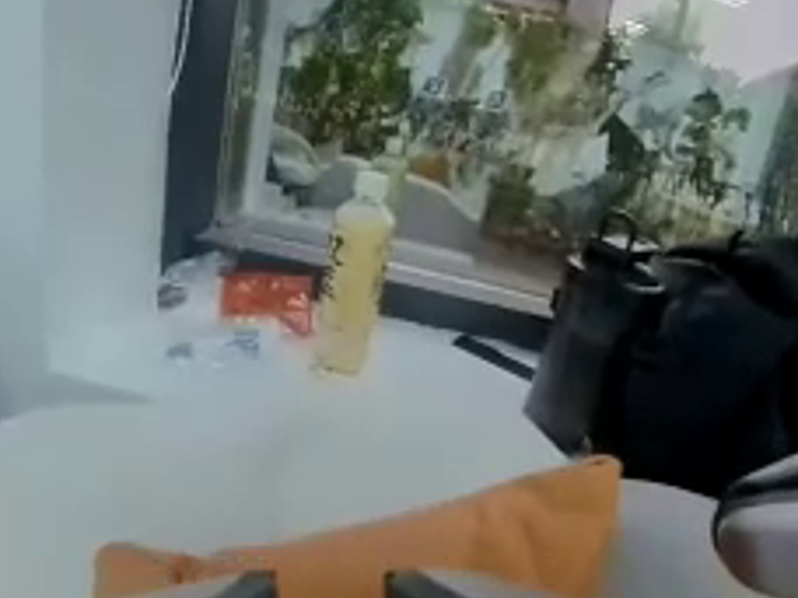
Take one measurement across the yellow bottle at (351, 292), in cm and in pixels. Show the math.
Physical size ≈ 21.5 cm
Edges: (336, 375), (374, 169)
Size in pixels = √((374 - 336)² + (375 - 169)²) = 209 px
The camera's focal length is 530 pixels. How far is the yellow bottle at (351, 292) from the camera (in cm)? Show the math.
Distance from the camera = focal length · physical size / size in pixels = 530 · 21.5 / 209 = 54.5 cm
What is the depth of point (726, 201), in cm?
66.9
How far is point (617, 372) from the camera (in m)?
0.437
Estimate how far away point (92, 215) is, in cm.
49.7
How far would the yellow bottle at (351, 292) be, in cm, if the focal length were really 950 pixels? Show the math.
Distance from the camera = focal length · physical size / size in pixels = 950 · 21.5 / 209 = 97.7 cm
